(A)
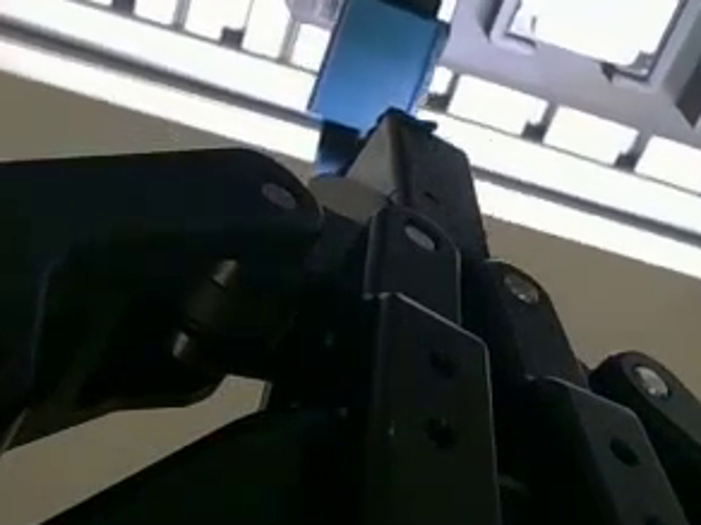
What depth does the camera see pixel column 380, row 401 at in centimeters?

Relative to the camera, pixel column 380, row 401 sits at a depth of 8.5 cm.

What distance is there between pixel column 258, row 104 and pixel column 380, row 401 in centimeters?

Straight-line distance, pixel column 258, row 104 to pixel column 380, row 401: 28.6 cm.

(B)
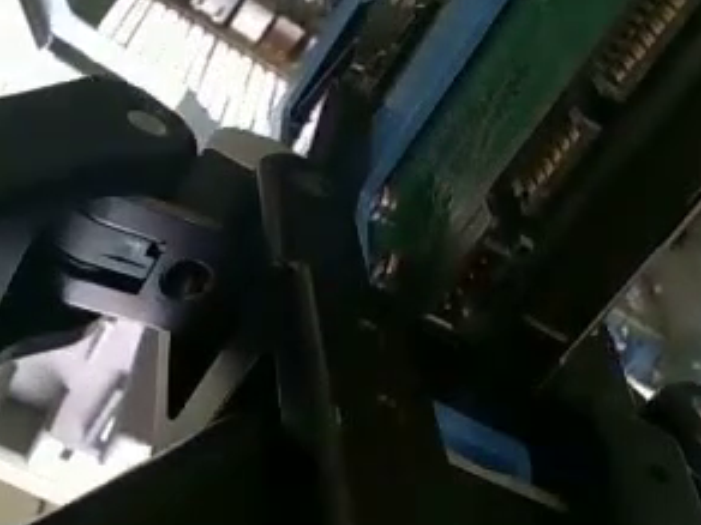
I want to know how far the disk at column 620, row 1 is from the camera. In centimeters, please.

The disk at column 620, row 1 has a depth from the camera of 9.8 cm.

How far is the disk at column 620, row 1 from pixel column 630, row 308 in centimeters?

A straight line from the disk at column 620, row 1 to pixel column 630, row 308 would be 34.8 cm long.

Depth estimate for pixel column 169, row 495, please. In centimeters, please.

The distance between the lens and pixel column 169, row 495 is 7.8 cm.

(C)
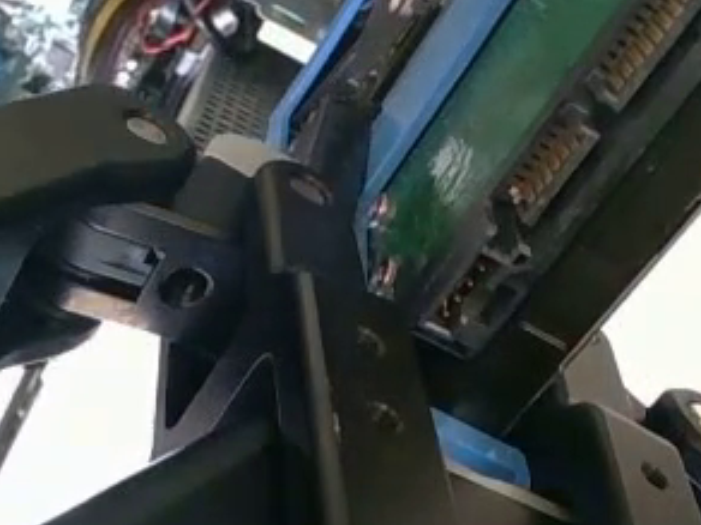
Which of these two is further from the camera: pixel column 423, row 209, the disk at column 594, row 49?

For pixel column 423, row 209 versus the disk at column 594, row 49, the deeper object is pixel column 423, row 209.

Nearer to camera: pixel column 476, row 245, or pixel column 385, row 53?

Looking at pixel column 476, row 245 and pixel column 385, row 53, what sits nearer the lens is pixel column 476, row 245.

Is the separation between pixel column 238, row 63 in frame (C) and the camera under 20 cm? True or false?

false

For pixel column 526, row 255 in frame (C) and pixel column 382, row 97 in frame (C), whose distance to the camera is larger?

Of pixel column 526, row 255 in frame (C) and pixel column 382, row 97 in frame (C), the more distant from the viewpoint is pixel column 382, row 97 in frame (C).

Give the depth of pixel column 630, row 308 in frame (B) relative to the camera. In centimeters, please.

The estimated depth of pixel column 630, row 308 in frame (B) from the camera is 42.9 cm.

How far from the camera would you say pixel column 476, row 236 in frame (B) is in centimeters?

By my estimate, pixel column 476, row 236 in frame (B) is 10.8 cm from the camera.

